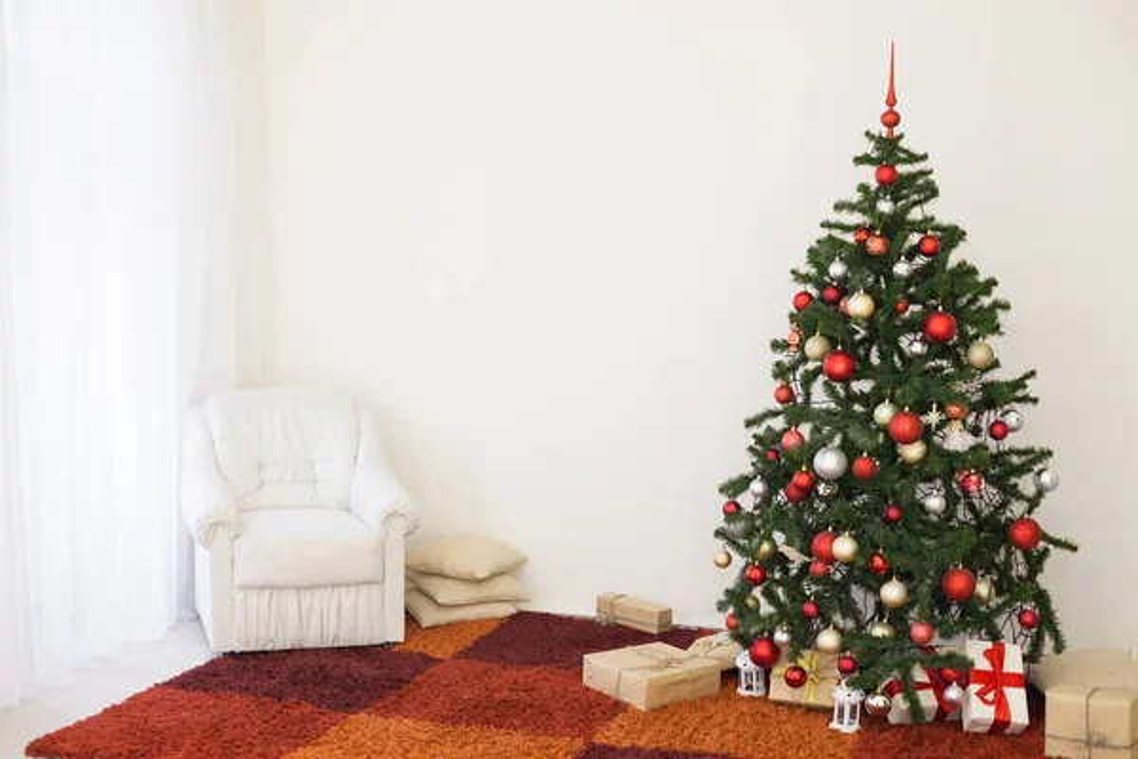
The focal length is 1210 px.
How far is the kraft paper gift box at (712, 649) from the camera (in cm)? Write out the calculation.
Edge pixels: (693, 641), (736, 666)
Actual size ≈ 15.7 cm
Size in the image = √((736 − 693)² + (666 − 641)²) = 50 px
Depth = focal length × actual size / size in the image = 1210 × 15.7 / 50 = 379.9 cm
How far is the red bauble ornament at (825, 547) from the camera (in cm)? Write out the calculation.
Edge pixels: (827, 530), (827, 564)
Actual size ≈ 9.6 cm
Size in the image = 564 − 530 = 34 px
Depth = focal length × actual size / size in the image = 1210 × 9.6 / 34 = 341.6 cm
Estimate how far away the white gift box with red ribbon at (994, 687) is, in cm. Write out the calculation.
Edge pixels: (994, 641), (994, 732)
Actual size ≈ 25.3 cm
Size in the image = 732 − 641 = 91 px
Depth = focal length × actual size / size in the image = 1210 × 25.3 / 91 = 336.4 cm
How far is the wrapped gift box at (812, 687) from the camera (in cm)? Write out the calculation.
Edge pixels: (769, 678), (838, 678)
Actual size ≈ 20.4 cm
Size in the image = 838 − 769 = 69 px
Depth = focal length × actual size / size in the image = 1210 × 20.4 / 69 = 357.7 cm
